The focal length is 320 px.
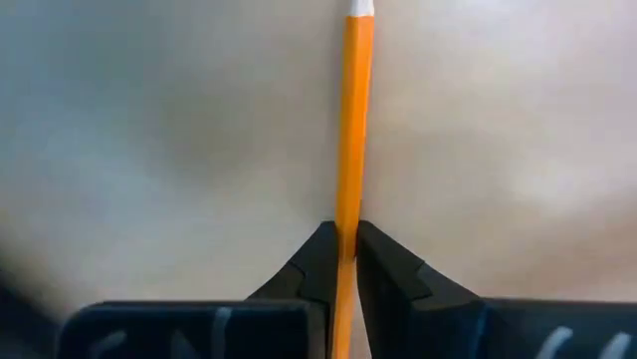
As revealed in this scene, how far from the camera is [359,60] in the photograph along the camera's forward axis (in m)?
0.08

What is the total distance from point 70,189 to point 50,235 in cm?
1.9

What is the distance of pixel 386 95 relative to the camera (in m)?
0.08

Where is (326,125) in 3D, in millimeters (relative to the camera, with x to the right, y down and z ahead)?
(2, -15, 86)

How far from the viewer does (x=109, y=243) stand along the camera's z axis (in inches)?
3.85

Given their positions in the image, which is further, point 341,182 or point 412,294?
point 341,182

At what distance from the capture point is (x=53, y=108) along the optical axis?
77 mm

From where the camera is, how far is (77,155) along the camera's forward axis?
84mm

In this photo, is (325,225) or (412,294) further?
(325,225)

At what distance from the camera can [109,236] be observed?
0.10 meters

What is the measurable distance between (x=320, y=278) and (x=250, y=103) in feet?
0.15

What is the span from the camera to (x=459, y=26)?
7.7 cm

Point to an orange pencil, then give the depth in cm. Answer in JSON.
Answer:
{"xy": [353, 131], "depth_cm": 8.5}

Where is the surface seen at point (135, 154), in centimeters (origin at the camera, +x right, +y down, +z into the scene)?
(-4.9, -0.7, 8.5)

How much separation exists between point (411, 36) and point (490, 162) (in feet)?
0.15

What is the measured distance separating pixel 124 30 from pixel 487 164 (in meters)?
0.10

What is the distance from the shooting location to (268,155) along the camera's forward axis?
89 mm
